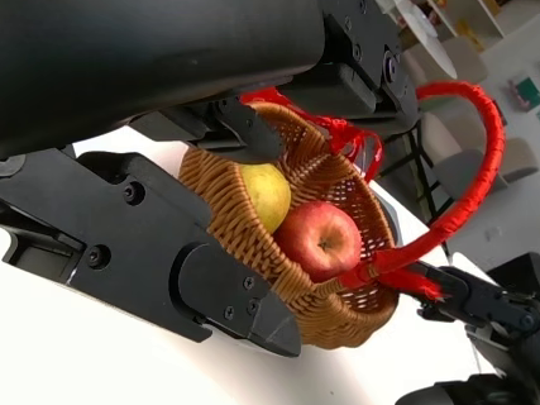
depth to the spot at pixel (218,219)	290 mm
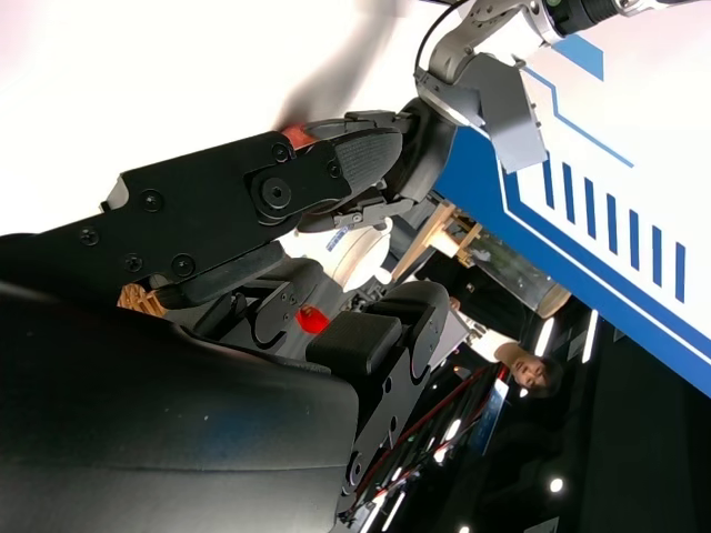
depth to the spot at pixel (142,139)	253 mm
